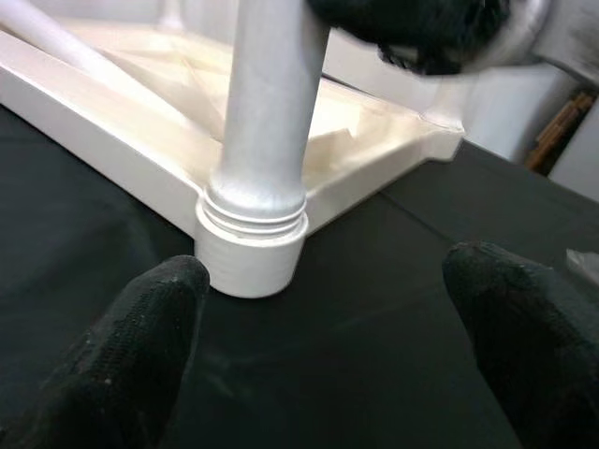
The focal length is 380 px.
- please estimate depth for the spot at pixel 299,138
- 16.9 cm.
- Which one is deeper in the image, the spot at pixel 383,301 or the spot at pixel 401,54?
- The spot at pixel 383,301.
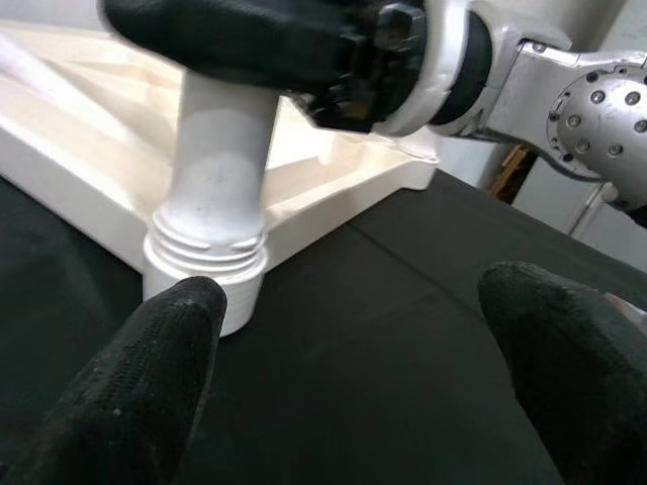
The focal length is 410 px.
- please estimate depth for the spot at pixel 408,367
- 21.9 cm.
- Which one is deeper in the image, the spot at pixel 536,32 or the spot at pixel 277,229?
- The spot at pixel 277,229.
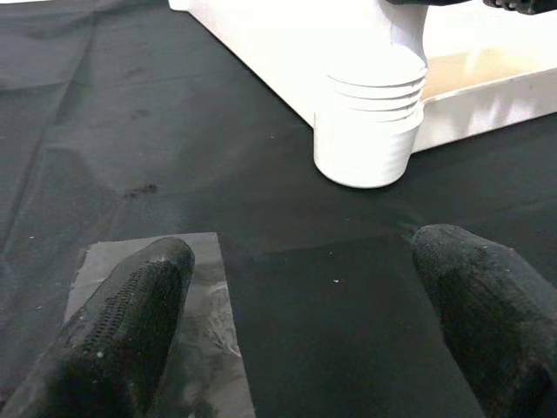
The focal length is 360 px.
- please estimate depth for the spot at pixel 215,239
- 17.3 cm.
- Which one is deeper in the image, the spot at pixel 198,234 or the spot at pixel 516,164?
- The spot at pixel 516,164.
